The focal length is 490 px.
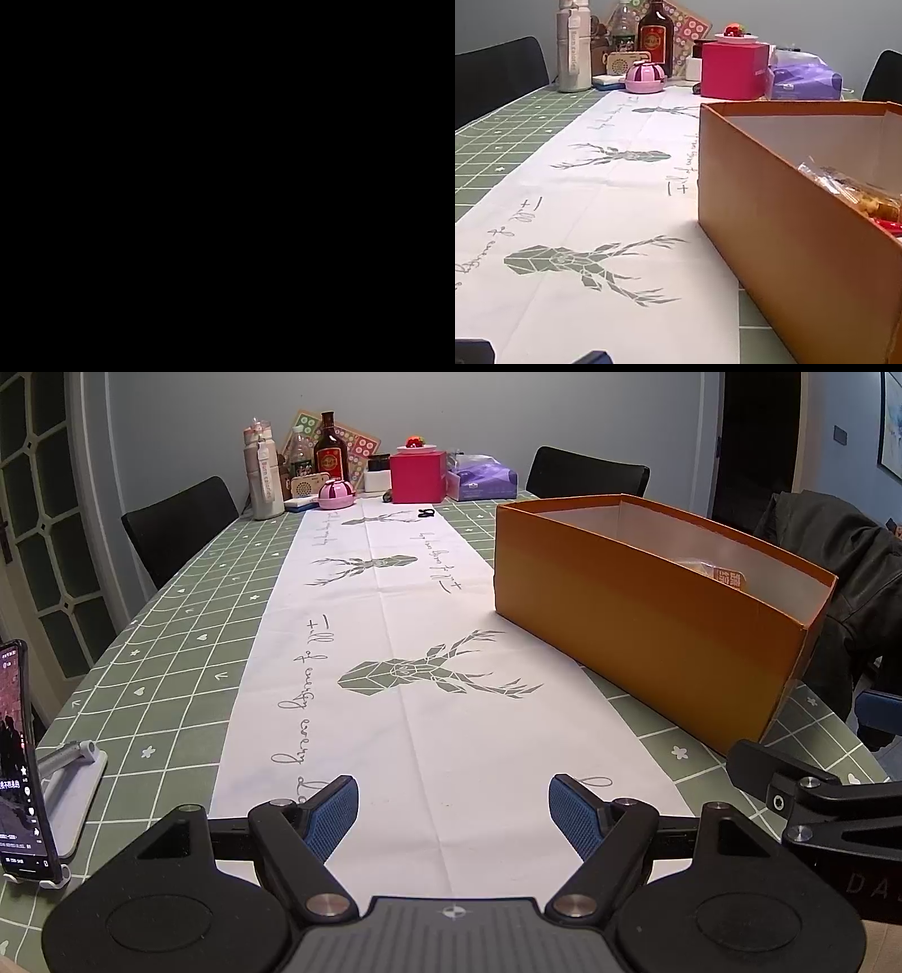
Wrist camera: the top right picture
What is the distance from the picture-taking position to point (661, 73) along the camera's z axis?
107.2 centimetres

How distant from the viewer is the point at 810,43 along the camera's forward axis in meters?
1.24

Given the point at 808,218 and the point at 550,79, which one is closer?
the point at 808,218

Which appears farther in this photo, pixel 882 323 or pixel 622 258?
pixel 622 258

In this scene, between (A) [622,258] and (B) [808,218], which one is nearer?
(B) [808,218]

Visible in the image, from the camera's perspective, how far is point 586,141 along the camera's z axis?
28.49 inches

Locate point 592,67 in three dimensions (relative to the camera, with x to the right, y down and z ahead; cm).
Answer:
(-22.5, -29.3, 122.0)

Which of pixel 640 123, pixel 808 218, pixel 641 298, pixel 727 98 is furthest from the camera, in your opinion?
pixel 727 98

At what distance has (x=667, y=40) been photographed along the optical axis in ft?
4.15

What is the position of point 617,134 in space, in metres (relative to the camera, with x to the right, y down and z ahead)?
(-0.097, -0.076, 0.768)

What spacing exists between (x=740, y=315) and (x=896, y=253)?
0.538 feet

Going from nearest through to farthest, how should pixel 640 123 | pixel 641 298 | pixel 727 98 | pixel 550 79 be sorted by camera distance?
pixel 641 298 < pixel 640 123 < pixel 727 98 < pixel 550 79

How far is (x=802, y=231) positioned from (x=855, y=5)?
1.12 m

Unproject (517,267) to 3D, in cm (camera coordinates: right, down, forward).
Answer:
(-13.6, 6.7, 38.9)

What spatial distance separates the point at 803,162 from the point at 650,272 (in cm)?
19.7

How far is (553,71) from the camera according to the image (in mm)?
1334

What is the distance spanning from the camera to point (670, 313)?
330 millimetres

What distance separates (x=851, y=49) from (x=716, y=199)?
994mm

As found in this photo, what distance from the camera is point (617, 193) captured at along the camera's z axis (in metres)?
0.53

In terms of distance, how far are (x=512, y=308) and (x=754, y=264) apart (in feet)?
0.59

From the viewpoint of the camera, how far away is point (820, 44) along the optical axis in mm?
1231

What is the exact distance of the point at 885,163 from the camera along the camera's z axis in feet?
1.60

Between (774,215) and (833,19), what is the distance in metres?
1.07
